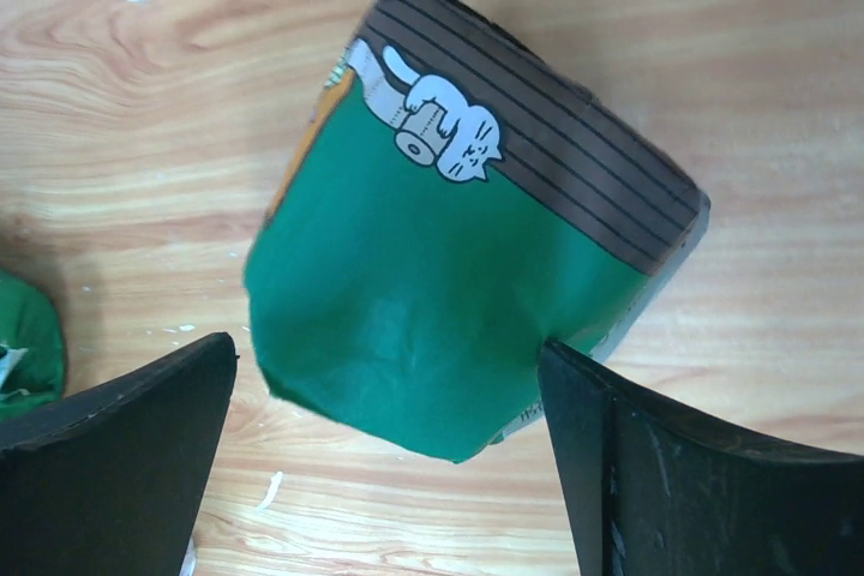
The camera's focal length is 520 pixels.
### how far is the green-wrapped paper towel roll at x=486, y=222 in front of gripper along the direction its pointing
1.7cm.

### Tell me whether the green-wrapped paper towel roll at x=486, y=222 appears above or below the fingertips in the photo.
Above.

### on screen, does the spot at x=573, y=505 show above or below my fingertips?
Below.

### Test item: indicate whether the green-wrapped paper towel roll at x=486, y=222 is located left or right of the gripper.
Right.

